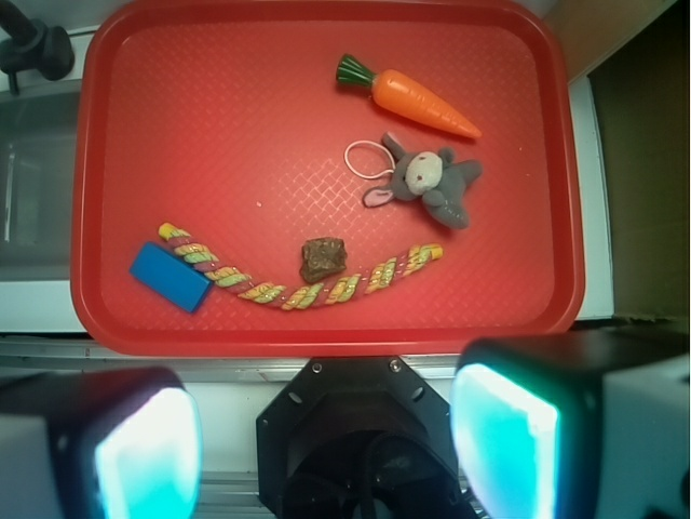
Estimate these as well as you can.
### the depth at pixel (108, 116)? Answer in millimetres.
289 mm.

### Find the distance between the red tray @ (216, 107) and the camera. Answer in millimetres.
293 mm.

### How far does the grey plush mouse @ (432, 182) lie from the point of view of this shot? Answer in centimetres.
25.8 cm.

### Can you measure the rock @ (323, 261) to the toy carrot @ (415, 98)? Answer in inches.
5.7 in.

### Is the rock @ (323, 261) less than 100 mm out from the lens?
No.

